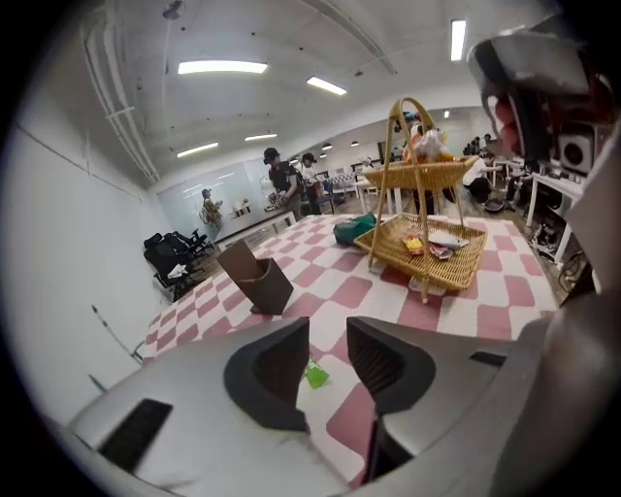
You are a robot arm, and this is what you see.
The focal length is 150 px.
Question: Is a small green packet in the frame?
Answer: yep

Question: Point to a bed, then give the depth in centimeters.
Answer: can't see any bed

